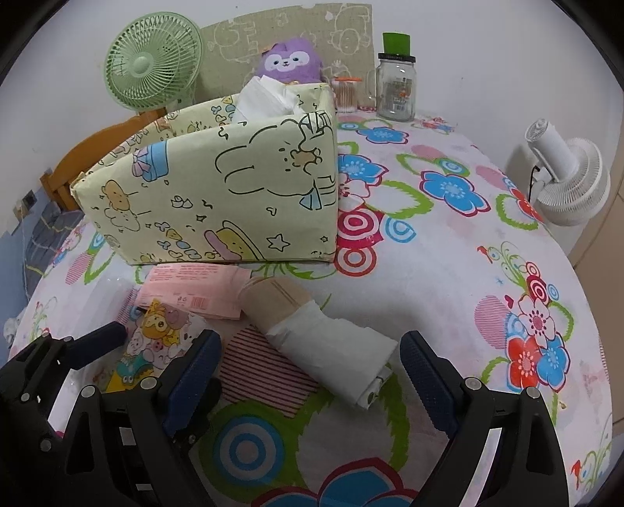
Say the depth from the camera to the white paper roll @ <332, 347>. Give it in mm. The camera is separated from the white paper roll @ <332, 347> by 107 mm.
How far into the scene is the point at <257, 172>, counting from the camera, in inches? From the viewpoint of this photo, the point at <257, 172> is 4.3 in away.
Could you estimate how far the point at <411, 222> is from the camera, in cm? In camera coordinates, the point at <411, 222> has a depth of 18.3 cm.
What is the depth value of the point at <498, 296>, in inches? Measured from the camera, the point at <498, 296> is 5.0 in away.
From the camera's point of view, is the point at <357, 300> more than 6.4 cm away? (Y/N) Y
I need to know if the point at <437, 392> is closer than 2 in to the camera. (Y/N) N
